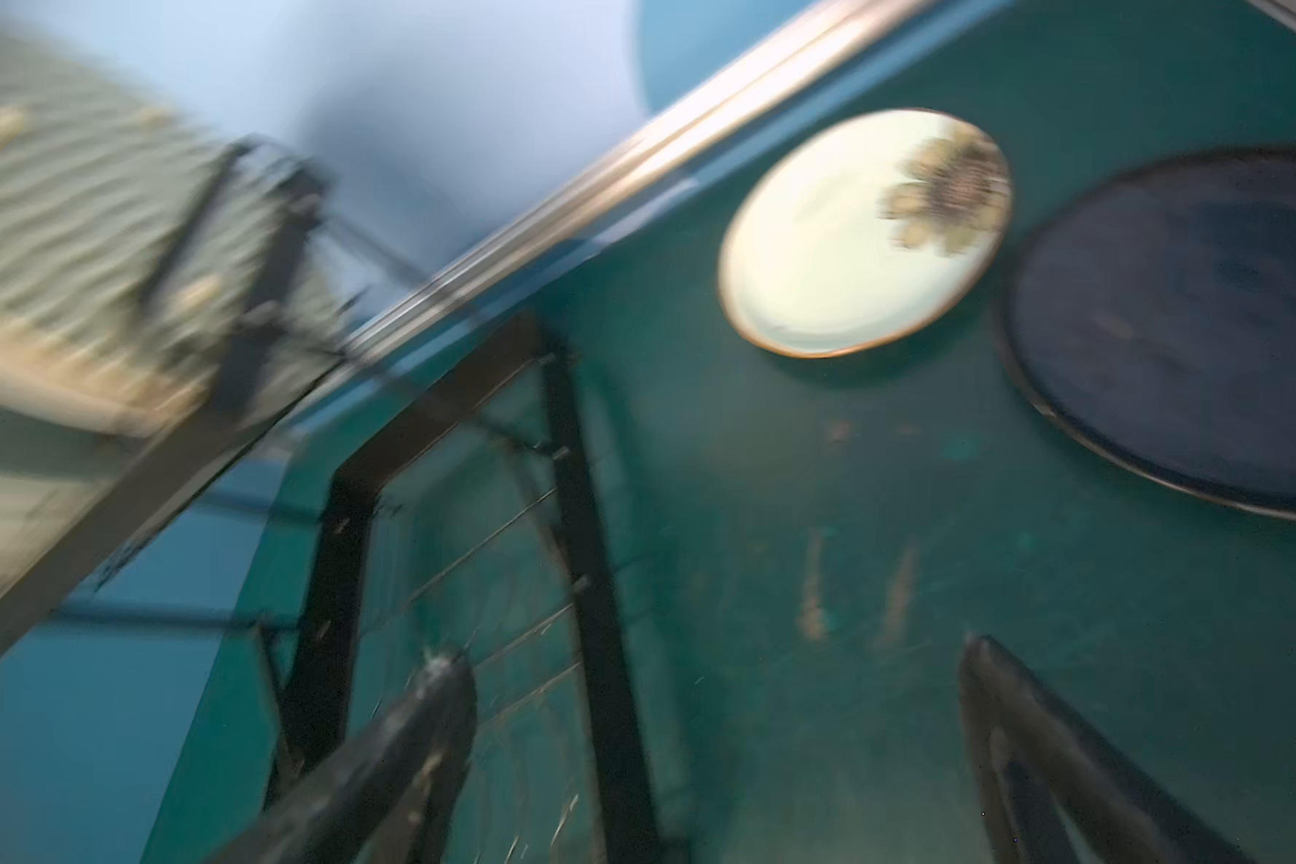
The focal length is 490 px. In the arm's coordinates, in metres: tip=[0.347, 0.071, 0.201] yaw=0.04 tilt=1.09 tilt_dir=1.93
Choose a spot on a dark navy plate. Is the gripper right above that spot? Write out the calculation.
Dark navy plate: at (1211, 331)
Going straight down, the gripper lands at: (905, 688)
Error right in the picture ≈ 0.163 m
Error up in the picture ≈ 0.130 m
Picture right, in the arm's axes = (cos(yaw), sin(yaw)) = (cos(0.04), sin(0.04)) = (0.999, 0.040)
Picture up, in the arm's axes = (-sin(yaw), cos(yaw)) = (-0.040, 0.999)
Move = error right × picture right + error up × picture up = 0.163 × (0.999, 0.040) + 0.130 × (-0.040, 0.999) = (0.158, 0.136) m
Target = tip + move = (0.347, 0.071) + (0.158, 0.136) = (0.505, 0.207) m
Distance to move = √(0.158² + 0.136²) = 0.208 m
Lined up (within 0.02 m)? 0.208 ≥ 0.02, so no
